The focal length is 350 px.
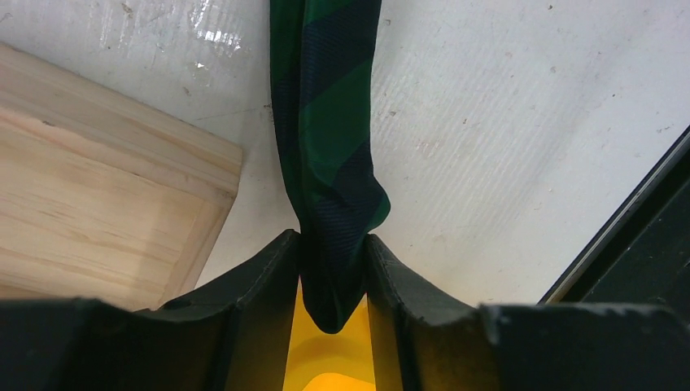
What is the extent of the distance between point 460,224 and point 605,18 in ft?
0.405

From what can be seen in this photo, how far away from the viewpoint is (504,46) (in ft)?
0.537

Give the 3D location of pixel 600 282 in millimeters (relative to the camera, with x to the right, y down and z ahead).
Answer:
(193, 62, 262)

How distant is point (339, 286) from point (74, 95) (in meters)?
0.117

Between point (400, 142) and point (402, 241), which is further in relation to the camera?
point (402, 241)

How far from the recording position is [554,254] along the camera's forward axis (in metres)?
0.237

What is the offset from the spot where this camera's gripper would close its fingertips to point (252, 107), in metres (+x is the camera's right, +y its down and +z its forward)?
(-0.035, -0.057, 0.006)

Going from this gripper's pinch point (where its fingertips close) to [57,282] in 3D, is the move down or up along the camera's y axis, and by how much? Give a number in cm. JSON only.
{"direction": "down", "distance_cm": 2.4}

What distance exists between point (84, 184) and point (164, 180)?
69 millimetres

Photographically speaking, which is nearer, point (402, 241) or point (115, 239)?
point (115, 239)

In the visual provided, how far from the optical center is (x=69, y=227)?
161mm

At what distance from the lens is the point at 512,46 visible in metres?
0.164

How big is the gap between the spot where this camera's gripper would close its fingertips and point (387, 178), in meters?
0.054

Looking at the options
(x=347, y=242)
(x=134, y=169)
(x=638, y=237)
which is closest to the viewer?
(x=134, y=169)

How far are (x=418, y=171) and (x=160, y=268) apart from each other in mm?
143

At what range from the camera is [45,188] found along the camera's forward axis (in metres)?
0.151

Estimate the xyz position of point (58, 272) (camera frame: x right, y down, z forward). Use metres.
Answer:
(-0.139, 0.035, 0.170)

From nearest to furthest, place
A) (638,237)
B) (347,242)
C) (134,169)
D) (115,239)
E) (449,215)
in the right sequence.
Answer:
(134,169) < (347,242) < (115,239) < (449,215) < (638,237)

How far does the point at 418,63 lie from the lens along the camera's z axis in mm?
160

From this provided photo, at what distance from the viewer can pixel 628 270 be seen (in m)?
0.261

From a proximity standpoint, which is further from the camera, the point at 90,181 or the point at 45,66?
the point at 90,181

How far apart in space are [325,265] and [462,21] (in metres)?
0.122

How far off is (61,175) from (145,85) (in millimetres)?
54

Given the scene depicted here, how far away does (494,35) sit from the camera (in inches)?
6.30

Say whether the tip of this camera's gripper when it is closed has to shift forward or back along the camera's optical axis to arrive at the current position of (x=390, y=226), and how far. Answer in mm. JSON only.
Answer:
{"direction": "forward", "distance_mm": 51}

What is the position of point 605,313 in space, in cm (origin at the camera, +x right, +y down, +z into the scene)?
(2.5, 1.1, 3.3)

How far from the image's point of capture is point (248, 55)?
14.5 cm
